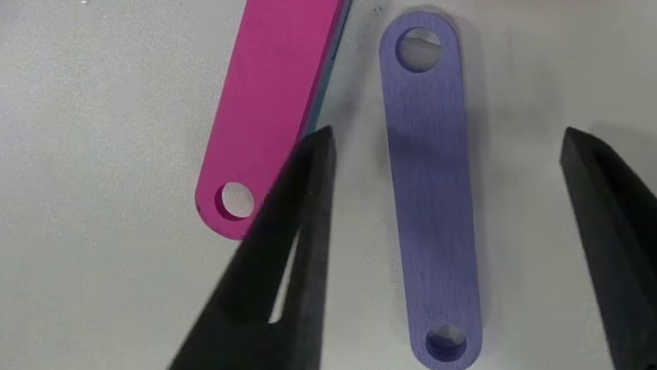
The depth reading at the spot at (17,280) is 17.2 cm.
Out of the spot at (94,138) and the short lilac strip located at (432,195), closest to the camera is the short lilac strip located at (432,195).
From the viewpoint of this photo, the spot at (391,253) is 14.2 cm away.
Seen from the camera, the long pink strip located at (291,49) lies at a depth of 12.5 cm.
